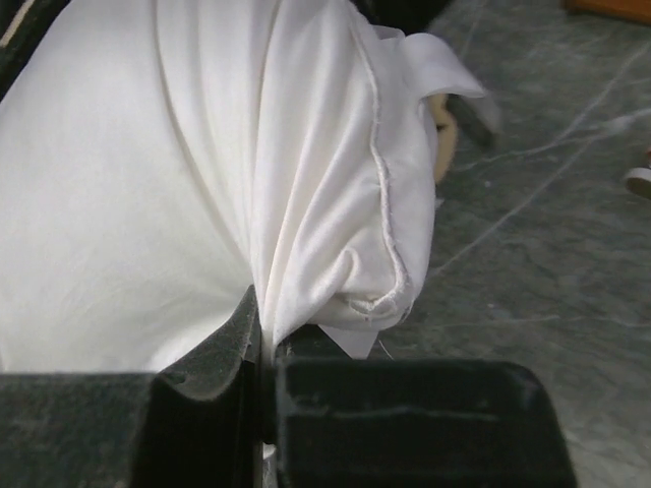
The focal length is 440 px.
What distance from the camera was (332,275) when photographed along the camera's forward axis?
0.349 ft

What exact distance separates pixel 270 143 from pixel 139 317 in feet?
0.29

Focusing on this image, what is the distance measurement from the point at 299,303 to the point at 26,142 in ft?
0.54

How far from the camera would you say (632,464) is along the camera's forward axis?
0.954 ft

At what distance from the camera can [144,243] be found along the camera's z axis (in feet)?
0.53

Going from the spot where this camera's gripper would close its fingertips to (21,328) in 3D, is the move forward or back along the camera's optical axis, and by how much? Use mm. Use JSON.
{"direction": "forward", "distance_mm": 32}

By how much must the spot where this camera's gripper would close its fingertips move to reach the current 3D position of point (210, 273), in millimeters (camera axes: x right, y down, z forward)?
(-26, -7, 7)

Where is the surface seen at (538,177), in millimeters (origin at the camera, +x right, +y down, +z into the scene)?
(178, -56, 379)

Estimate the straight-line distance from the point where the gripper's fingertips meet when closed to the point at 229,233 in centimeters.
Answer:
2.8

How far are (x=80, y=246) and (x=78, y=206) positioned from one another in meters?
0.02

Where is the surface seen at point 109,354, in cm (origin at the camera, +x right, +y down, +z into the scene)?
(-8.7, 4.4, 17.1)

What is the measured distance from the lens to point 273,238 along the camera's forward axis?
11.3 centimetres

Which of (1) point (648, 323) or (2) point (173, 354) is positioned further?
(1) point (648, 323)

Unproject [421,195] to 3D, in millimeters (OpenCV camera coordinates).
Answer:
(27, -14, 125)

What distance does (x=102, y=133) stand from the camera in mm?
171

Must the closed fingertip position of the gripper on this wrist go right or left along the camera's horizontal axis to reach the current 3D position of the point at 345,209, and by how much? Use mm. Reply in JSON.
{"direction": "right", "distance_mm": 20}

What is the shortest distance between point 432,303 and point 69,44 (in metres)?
0.31

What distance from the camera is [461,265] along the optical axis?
0.38 m

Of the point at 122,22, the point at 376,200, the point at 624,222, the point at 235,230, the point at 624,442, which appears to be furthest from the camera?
the point at 624,222

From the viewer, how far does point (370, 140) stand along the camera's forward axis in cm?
12.7

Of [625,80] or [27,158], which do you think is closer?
[27,158]

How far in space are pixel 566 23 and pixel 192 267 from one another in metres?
0.43

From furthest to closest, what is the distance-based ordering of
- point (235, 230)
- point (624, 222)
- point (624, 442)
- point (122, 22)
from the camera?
point (624, 222), point (624, 442), point (122, 22), point (235, 230)

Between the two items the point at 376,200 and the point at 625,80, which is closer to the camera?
the point at 376,200

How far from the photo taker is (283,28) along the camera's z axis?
13.9 cm

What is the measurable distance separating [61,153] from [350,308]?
14.6 centimetres

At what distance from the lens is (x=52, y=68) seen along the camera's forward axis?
187 mm
